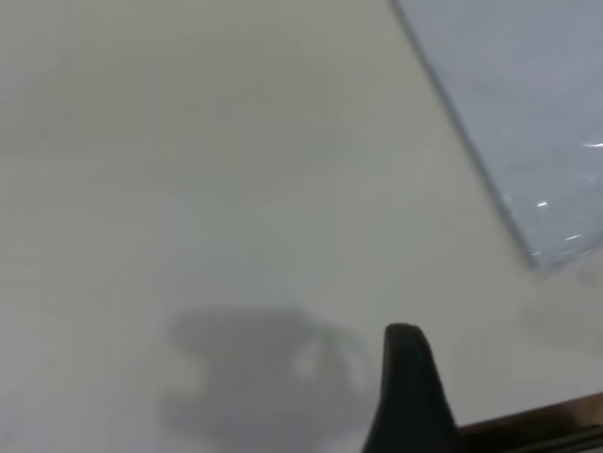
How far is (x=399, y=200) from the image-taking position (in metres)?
0.46

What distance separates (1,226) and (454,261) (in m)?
0.35

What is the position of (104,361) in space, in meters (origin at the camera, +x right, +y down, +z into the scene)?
(-0.150, 0.095, 0.429)

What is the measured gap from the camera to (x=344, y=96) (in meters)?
0.47

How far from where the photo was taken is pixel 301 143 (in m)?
0.46

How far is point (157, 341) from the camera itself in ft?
1.42

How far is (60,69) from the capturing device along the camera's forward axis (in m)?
0.47

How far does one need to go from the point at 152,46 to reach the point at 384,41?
190 millimetres

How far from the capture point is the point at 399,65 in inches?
18.80

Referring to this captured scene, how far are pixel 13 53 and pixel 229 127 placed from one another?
0.18m

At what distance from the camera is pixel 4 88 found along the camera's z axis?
46.1cm

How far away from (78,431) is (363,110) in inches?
12.79

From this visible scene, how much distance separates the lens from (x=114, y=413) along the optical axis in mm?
423

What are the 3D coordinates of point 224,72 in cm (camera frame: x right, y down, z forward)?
(-6.7, -13.1, 46.9)

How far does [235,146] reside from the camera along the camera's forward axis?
460mm

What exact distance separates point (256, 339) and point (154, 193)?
0.453ft

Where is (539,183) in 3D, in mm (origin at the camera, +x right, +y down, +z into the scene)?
(184, -40, 463)

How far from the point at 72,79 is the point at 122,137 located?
2.46 inches
